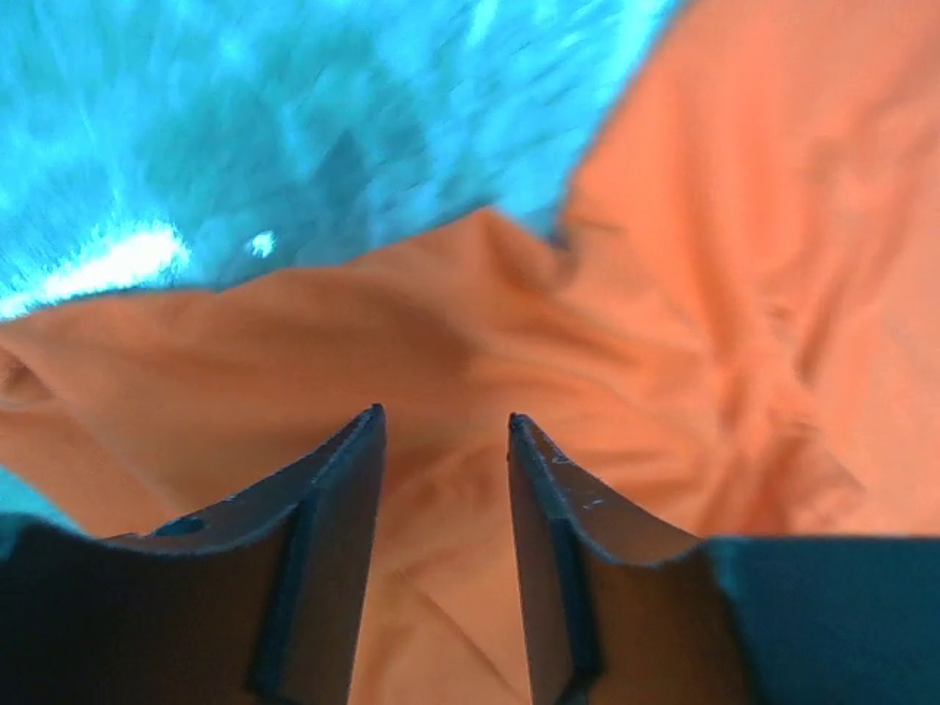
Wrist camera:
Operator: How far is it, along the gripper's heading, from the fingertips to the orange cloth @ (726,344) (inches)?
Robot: Close to 2.8 inches.
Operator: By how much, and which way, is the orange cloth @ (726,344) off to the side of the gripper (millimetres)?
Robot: That's 109 millimetres to the right.
